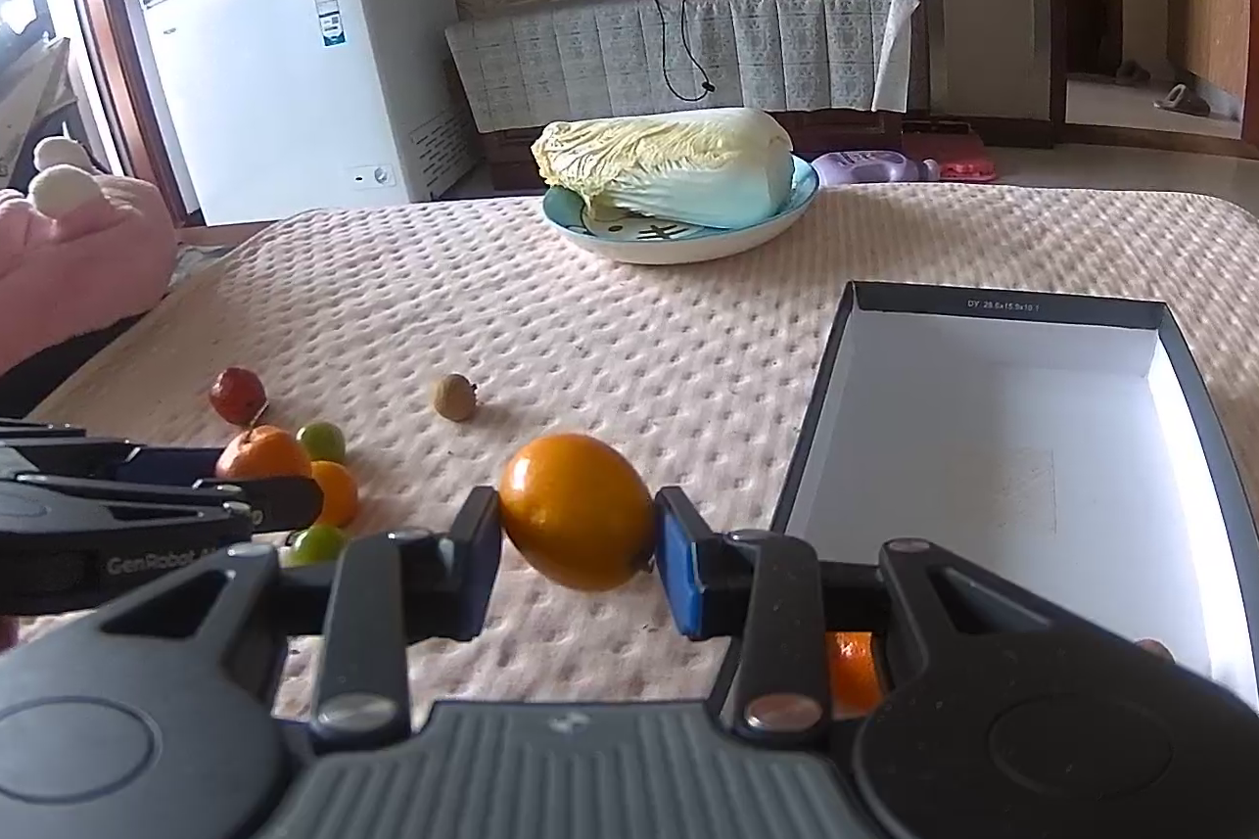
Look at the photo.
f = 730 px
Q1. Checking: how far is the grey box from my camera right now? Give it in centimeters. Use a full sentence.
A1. The grey box appears at a camera distance of 24.0 centimetres.

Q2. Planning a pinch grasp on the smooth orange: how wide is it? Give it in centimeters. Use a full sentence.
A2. The real width of the smooth orange is roughly 2.7 centimetres.

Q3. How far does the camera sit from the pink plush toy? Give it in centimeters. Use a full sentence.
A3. As far as I can tell, the pink plush toy is 46.4 centimetres from the camera.

